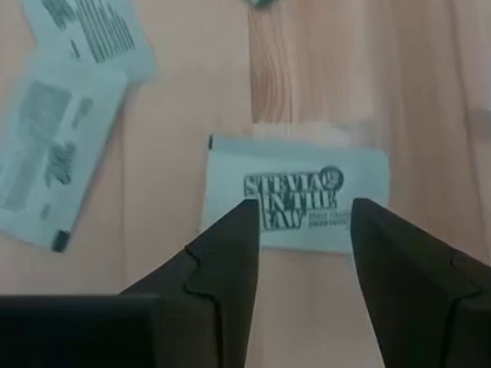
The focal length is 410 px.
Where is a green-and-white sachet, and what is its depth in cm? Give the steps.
Pixel: (24, 204)
Edges: (12, 236), (78, 64)
Size in pixels = √((78 − 12)² + (236 − 64)²) = 184 px
Physical size ≈ 6.1 cm
Depth = focal length × physical size ÷ size in pixels = 410 × 6.1 ÷ 184 = 13.6 cm
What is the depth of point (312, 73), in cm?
14.7
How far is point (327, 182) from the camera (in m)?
0.140
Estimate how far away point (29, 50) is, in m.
0.143
